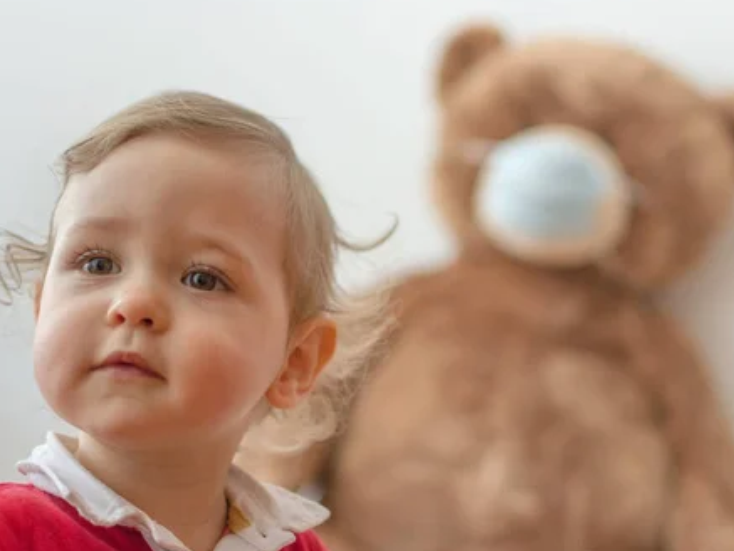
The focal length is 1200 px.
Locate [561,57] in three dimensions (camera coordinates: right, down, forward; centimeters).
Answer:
(23, -25, 140)

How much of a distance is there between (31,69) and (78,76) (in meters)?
0.06

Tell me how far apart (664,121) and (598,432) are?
1.21ft

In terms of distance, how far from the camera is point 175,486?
2.19 feet

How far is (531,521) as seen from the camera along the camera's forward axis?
1270 millimetres

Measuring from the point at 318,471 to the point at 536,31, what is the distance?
0.66m

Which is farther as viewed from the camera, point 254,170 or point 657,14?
point 657,14

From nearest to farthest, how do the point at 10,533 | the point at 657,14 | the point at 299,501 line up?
the point at 10,533, the point at 299,501, the point at 657,14

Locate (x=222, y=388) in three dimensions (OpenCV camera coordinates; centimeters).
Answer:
(-8, 6, 63)

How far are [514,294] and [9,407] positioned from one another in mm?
603

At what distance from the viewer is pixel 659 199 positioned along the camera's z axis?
139 cm

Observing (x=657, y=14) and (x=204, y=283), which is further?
(x=657, y=14)

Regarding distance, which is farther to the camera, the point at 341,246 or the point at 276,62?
the point at 276,62

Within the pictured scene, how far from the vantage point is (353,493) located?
134 cm

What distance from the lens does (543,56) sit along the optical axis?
4.59 ft

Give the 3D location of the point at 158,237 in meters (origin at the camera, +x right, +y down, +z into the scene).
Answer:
(-0.11, -0.02, 0.62)

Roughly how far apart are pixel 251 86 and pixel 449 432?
0.55 m

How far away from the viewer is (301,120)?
61.2 inches

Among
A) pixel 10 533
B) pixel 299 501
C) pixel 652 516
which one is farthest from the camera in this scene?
pixel 652 516

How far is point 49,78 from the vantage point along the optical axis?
1460 millimetres

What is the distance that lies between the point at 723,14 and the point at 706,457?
0.59 m

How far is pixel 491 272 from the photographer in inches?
55.6

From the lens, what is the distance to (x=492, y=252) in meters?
1.42
